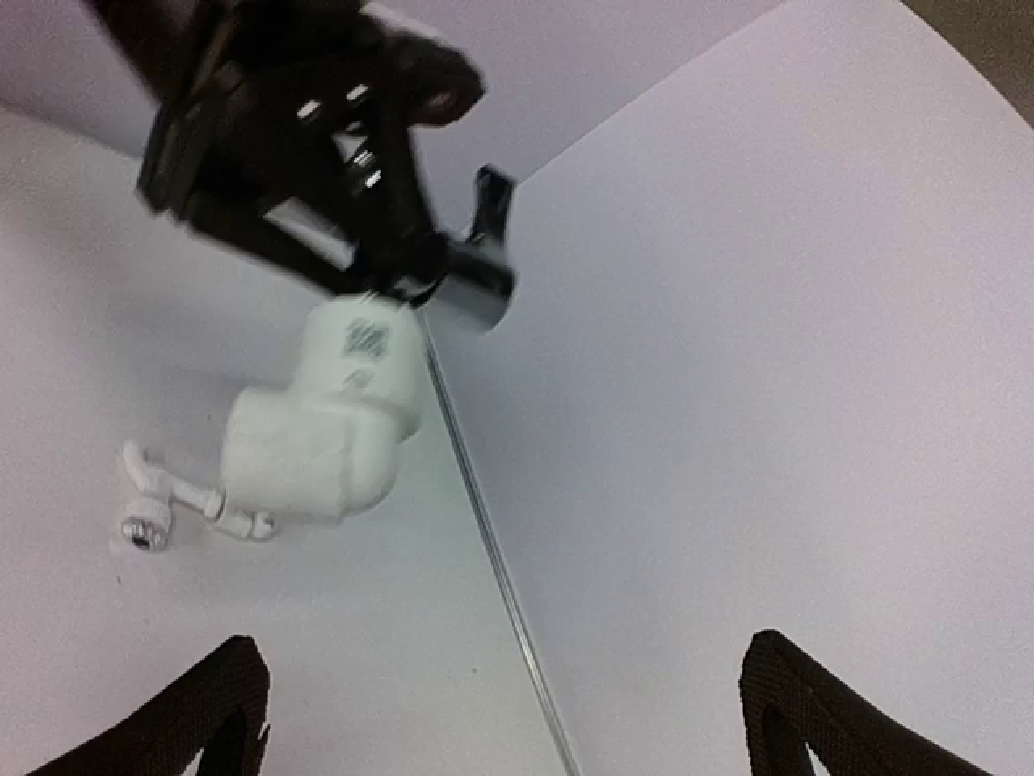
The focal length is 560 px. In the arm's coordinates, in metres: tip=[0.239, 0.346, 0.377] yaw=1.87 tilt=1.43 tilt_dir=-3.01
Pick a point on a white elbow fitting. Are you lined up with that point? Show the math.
White elbow fitting: pixel (311, 448)
Spot straight below the gripper: (87, 746)
Gap right in the picture ≈ -0.038 m, after correcting for the viewing angle (in raw pixels, the point is right of the landing spot)
Gap up in the picture ≈ 0.048 m
Picture right, in the arm's axes = (cos(yaw), sin(yaw)) = (cos(1.87), sin(1.87)) = (-0.295, 0.956)
Picture up, in the arm's axes = (-sin(yaw), cos(yaw)) = (-0.956, -0.295)
Move = gap right × picture right + gap up × picture up = -0.038 × (-0.295, 0.956) + 0.048 × (-0.956, -0.295) = (-0.035, -0.050) m
Target = tip + move = (0.239, 0.346) + (-0.035, -0.050) = (0.204, 0.296) m
Distance to move = √((-0.035)² + (-0.050)²) = 0.061 m
Lined up (within 0.02 m)? 0.061 ≥ 0.02, so no
